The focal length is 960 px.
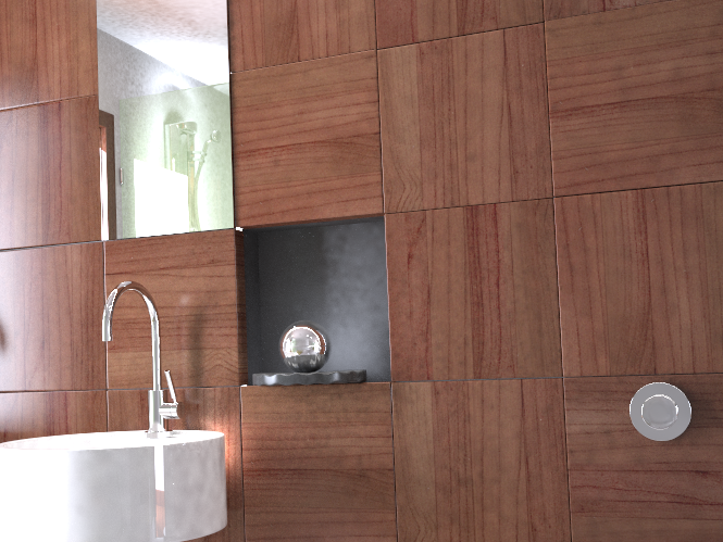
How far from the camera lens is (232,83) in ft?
6.45

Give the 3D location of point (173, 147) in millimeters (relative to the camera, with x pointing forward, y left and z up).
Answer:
(1995, 391, 257)

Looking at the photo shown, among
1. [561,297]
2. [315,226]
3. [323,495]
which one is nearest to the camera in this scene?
[561,297]

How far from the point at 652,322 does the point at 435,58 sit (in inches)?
24.5

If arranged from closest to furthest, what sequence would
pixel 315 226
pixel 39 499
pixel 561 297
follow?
1. pixel 39 499
2. pixel 561 297
3. pixel 315 226

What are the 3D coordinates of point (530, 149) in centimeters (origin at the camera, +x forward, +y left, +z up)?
(175, -30, 22)

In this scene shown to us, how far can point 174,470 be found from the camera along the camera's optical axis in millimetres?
1609

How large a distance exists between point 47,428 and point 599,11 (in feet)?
4.58

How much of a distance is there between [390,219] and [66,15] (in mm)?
894

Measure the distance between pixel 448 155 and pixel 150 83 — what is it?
67 cm

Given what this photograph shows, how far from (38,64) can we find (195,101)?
420 mm

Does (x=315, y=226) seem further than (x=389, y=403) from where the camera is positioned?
Yes

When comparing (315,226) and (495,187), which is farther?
(315,226)

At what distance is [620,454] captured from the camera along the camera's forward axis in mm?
1654

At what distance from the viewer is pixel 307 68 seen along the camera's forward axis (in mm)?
1911

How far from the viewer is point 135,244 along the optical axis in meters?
2.02

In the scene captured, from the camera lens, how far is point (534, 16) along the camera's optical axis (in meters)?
1.76

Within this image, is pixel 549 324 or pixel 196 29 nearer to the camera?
pixel 549 324

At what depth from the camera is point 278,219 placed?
1.91 metres

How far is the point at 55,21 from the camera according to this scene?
2.13 meters

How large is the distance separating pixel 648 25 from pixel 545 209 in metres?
0.35

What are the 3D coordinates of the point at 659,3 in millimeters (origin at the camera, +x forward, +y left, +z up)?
(1688, -507, 456)

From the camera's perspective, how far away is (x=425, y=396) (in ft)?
5.84
